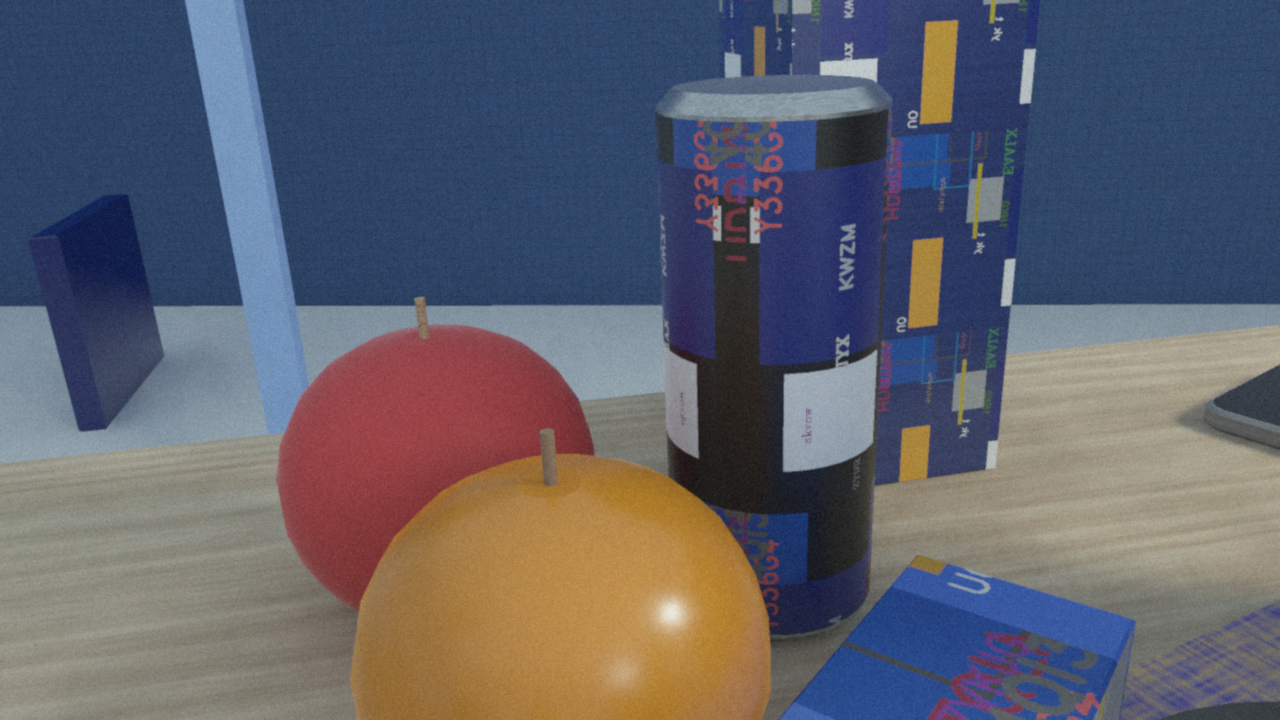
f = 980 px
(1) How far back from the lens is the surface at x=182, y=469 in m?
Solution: 0.36 metres
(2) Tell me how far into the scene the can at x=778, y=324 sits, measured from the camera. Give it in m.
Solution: 0.21 metres
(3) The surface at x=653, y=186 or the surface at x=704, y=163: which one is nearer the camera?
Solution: the surface at x=704, y=163
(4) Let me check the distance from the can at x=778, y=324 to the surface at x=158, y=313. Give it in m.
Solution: 2.80 metres
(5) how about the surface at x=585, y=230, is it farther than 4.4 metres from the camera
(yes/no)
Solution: no
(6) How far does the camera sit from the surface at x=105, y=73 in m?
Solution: 2.52 metres
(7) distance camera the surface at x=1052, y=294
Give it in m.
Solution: 2.41 metres
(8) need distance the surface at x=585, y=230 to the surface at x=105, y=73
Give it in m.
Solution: 1.29 metres
